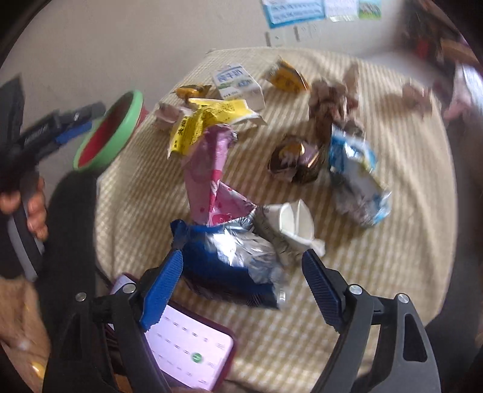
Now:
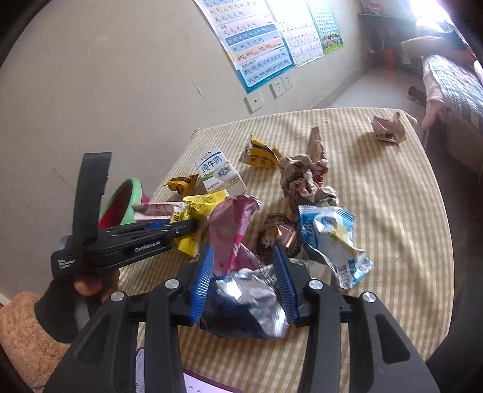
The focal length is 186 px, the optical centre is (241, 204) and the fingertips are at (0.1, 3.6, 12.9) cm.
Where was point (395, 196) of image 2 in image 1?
[414, 157]
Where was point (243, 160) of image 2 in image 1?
[266, 78]
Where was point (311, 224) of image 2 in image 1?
[340, 147]
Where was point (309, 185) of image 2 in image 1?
[342, 111]
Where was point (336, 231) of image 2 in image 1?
[364, 162]
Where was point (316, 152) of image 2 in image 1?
[352, 86]
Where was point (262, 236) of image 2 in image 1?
[279, 150]
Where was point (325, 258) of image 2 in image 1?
[349, 183]
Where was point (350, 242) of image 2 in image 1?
[377, 177]
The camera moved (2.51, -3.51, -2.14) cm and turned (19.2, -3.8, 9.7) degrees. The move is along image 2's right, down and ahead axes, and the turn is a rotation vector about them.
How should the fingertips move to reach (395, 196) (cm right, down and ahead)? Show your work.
Same point in image 1: (414, 157)
Lens distortion: too large to triangulate
Estimated depth ≈ 17.4 cm
Right of the camera ≈ 19.2 cm
Down from the camera ≈ -0.9 cm
Offset = (right, down, depth) - fingertips = (19.2, -0.9, 17.4) - (0.1, 3.6, 12.9) = (19.1, -4.5, 4.5) cm
Would the fingertips close on that exact spot? no
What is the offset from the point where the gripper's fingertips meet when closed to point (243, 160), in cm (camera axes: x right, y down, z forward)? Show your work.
Same point in image 1: (266, 78)
Lens distortion: large, but it mostly cancels out here
Without the rotation = (266, 78) rotated by (-19.2, 3.8, -9.7) degrees = (260, 151)
Disparity in x = 260 - 243 = 17 px
Pixels from centre = 260 - 241 = 19 px
Depth = (focal length × move right - pixels from centre × move ahead) / disparity = (186 × 2.51 - 19 × (-2.14)) / 17 = (466.86 - (-40.66)) / 17 = 507.52 / 17 = 29.9 cm
Right of the camera = (x - centre x) × depth / focal length = (243 - 241) × 29.9 / 186 = 0.3 cm
Down from the camera = (y - centre y) × depth / focal length = (160 - 204) × 29.9 / 186 = -7.1 cm
Offset = (right, down, depth) - fingertips = (0.3, -7.1, 29.9) - (0.1, 3.6, 12.9) = (0.2, -10.7, 17.0) cm
Would the fingertips close on that exact spot? no
